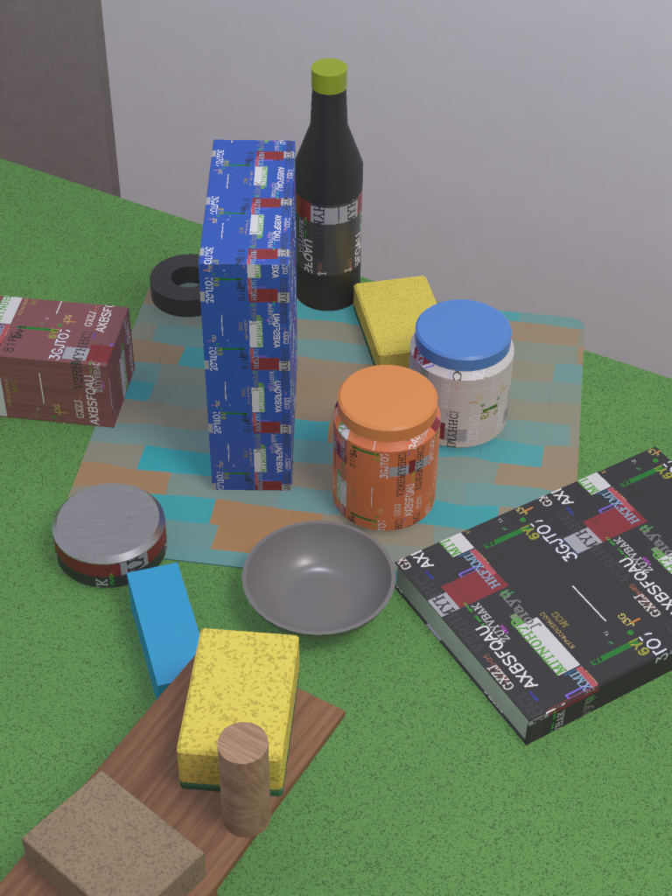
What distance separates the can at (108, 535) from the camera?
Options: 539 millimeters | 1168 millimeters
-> 1168 millimeters
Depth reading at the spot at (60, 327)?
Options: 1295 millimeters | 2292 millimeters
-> 1295 millimeters
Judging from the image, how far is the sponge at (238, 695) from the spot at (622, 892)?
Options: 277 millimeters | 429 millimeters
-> 277 millimeters
